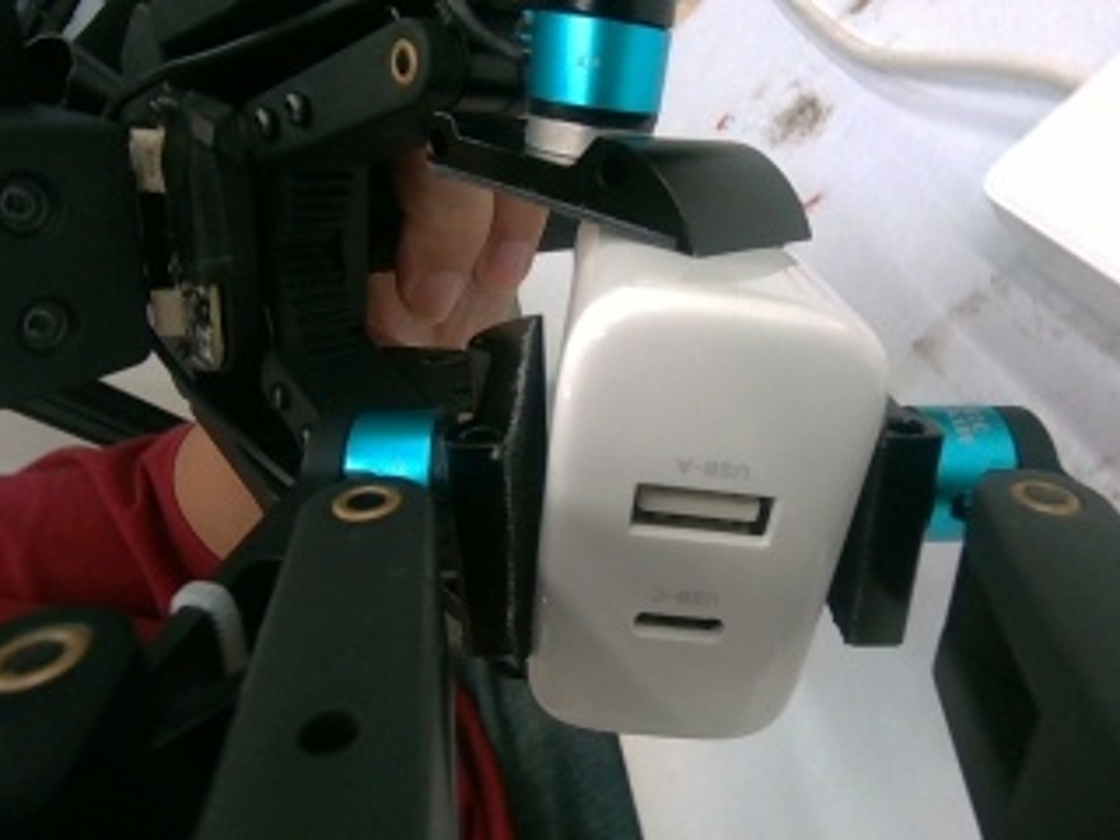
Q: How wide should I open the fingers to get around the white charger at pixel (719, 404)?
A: 30 mm
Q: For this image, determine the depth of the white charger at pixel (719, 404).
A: 68 mm
